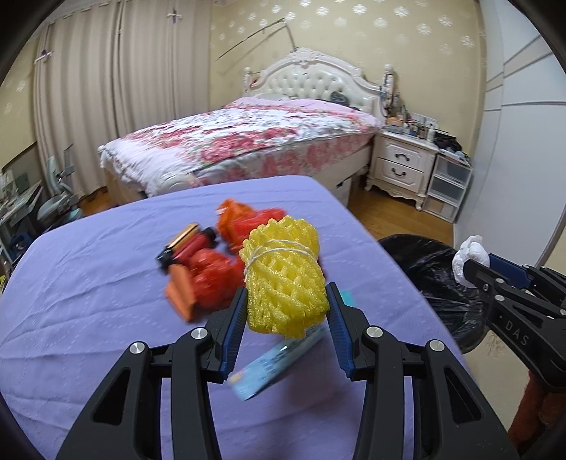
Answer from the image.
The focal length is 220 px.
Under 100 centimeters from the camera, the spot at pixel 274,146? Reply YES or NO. YES
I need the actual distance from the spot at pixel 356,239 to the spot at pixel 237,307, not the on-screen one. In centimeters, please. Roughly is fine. 22
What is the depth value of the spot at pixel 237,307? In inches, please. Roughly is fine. 4
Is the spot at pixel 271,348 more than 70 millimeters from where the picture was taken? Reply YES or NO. YES
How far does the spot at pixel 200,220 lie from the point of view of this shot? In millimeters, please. 313
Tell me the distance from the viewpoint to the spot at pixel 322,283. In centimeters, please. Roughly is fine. 11
